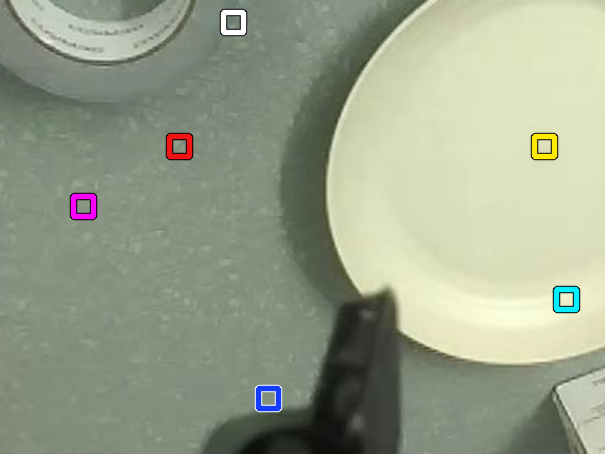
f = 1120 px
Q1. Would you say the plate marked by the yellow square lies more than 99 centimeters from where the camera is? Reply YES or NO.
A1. NO

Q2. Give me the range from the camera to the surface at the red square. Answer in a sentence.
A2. The surface at the red square is at a depth of 59.7 centimeters.

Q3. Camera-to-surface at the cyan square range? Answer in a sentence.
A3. The estimated depth of the surface at the cyan square from the camera is 66.1 centimeters.

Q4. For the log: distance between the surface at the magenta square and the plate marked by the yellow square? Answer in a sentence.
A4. The distance separating the surface at the magenta square and the plate marked by the yellow square is roughly 24.9 centimeters.

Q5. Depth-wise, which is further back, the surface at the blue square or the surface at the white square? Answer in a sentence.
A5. Ranking the surface at the blue square and the surface at the white square by depth, the farther comes out as the surface at the blue square.

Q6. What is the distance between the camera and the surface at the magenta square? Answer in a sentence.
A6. The estimated depth of the surface at the magenta square from the camera is 60.9 centimeters.

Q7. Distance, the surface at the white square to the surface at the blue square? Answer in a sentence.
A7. Between the surface at the white square and the surface at the blue square, the distance is 23.8 centimeters.

